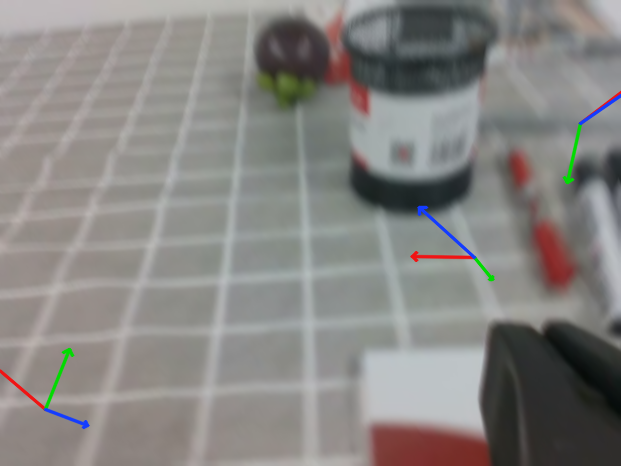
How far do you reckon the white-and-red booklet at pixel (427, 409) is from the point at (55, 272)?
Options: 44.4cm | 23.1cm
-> 23.1cm
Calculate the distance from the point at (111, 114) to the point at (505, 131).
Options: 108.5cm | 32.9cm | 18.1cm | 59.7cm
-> 32.9cm
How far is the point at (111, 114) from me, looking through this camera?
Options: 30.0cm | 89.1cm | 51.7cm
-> 51.7cm
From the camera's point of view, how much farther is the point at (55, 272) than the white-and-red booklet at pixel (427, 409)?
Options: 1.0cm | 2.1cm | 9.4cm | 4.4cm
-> 9.4cm
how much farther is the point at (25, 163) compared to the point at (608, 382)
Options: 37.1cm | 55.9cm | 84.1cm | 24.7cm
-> 37.1cm
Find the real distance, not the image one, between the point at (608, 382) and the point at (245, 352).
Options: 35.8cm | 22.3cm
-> 22.3cm
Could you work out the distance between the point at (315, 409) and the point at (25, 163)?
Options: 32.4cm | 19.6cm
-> 32.4cm
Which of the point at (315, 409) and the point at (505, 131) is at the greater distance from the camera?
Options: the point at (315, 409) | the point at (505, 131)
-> the point at (505, 131)
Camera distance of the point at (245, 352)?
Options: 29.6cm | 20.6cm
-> 29.6cm
